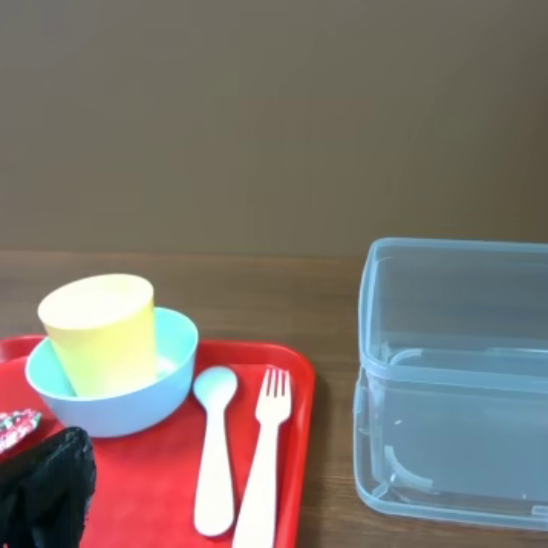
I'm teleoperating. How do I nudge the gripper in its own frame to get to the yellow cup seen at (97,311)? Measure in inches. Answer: 6.6 left, 3.9 down and 9.1 forward
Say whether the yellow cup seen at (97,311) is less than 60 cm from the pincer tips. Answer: yes
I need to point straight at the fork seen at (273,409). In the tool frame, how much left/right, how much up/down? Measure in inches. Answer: 1.8 left and 6.8 down
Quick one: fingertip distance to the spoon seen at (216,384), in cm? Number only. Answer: 31.3
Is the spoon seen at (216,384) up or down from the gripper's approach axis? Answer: down
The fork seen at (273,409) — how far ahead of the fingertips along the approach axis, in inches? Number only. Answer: 8.5
